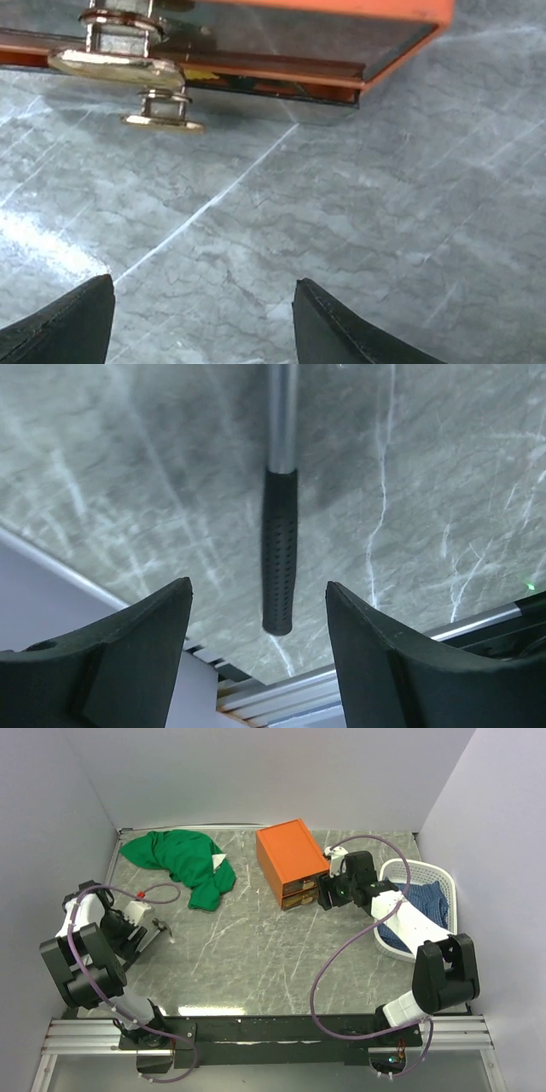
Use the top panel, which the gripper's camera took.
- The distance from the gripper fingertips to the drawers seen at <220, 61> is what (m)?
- 0.081 m
